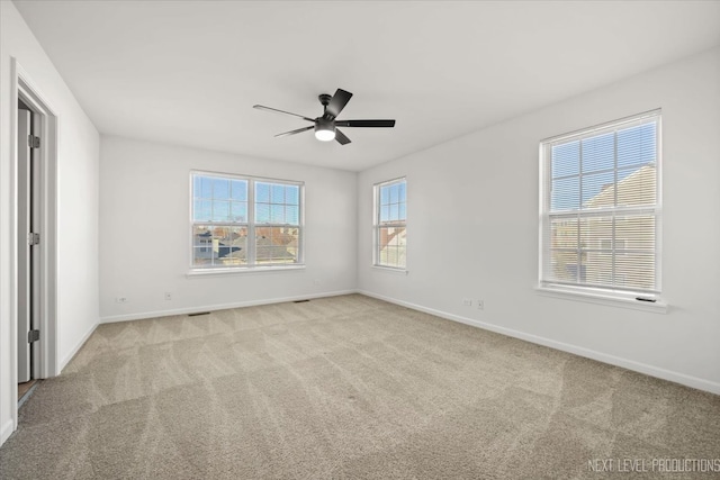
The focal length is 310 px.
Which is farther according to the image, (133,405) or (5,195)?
(133,405)

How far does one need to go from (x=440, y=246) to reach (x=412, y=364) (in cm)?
231

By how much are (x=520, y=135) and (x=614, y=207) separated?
1.33 meters

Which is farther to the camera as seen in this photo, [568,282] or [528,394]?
[568,282]

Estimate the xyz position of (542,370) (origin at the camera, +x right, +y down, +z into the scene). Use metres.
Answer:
(1.73, 1.23, 2.89)

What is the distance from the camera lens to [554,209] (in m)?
3.55

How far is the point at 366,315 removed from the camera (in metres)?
4.91

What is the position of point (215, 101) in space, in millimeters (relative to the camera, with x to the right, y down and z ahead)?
(-1608, -1539, 3398)

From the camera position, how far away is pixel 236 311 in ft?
16.8

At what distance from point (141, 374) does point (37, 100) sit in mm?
2456

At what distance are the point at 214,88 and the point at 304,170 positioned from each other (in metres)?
3.10

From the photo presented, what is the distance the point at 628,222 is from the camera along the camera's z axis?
299cm

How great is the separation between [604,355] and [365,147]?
162 inches

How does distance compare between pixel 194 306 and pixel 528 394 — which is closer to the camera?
pixel 528 394

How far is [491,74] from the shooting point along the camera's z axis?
9.35ft

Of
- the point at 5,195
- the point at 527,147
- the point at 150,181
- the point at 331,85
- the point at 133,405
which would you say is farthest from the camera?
the point at 150,181

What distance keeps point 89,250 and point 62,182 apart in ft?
4.36

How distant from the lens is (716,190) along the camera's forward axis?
8.02 ft

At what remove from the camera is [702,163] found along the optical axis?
251 cm

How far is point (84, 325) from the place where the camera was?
3.72 meters

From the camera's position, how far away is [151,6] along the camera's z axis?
203 centimetres

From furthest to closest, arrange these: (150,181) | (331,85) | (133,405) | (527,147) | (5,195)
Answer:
(150,181) > (527,147) > (331,85) > (133,405) > (5,195)

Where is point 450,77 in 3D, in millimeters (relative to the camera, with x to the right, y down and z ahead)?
(855, -1540, 2885)
